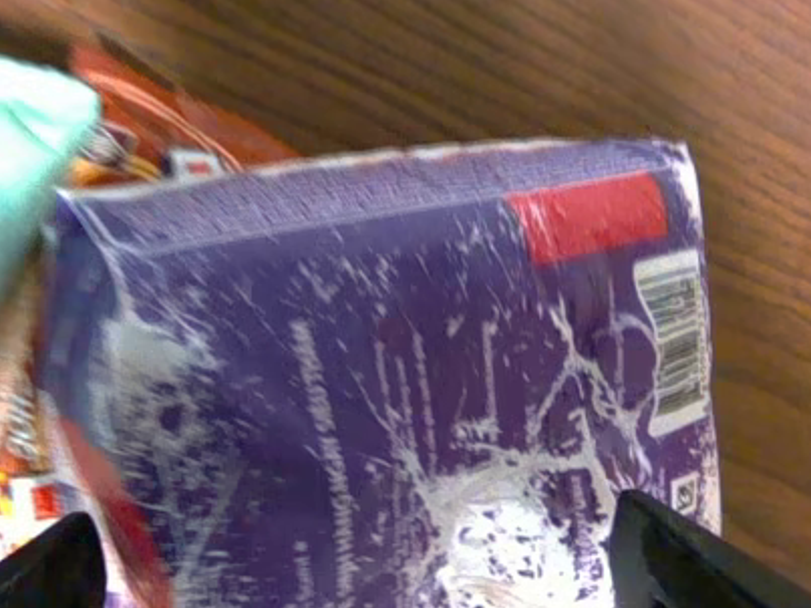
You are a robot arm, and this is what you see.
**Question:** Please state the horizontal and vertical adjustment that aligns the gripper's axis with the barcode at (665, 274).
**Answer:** Right by 5.9 centimetres; up by 3.0 centimetres.

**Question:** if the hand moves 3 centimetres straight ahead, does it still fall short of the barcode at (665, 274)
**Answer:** Yes.

